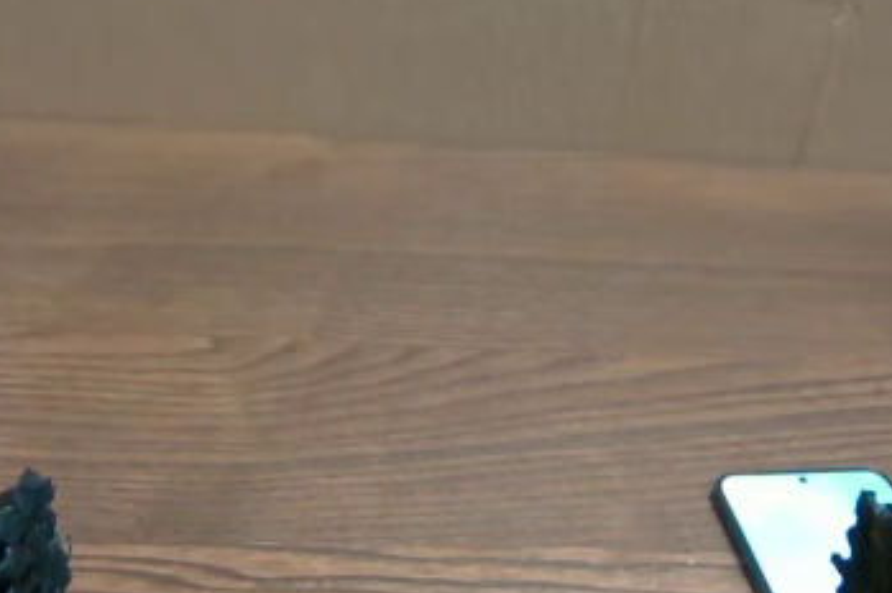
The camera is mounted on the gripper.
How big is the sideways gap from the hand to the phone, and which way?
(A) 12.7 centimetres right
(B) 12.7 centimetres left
(A)
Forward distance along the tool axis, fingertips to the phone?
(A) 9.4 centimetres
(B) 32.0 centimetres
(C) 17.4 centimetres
(C)
